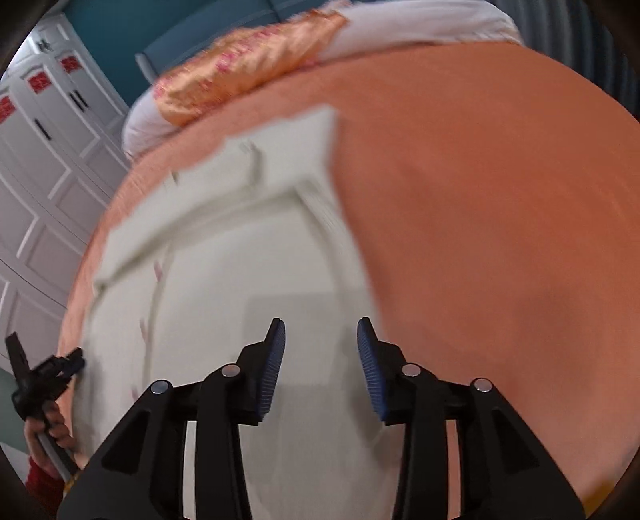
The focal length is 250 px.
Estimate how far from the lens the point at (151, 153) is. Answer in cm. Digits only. 81.6
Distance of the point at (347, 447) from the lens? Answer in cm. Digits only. 11.1
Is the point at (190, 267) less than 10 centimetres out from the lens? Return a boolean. false
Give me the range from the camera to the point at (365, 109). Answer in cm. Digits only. 31.8
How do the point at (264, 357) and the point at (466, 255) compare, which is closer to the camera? point at (264, 357)
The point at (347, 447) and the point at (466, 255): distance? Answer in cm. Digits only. 14.6
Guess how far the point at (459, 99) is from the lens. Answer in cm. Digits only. 26.4
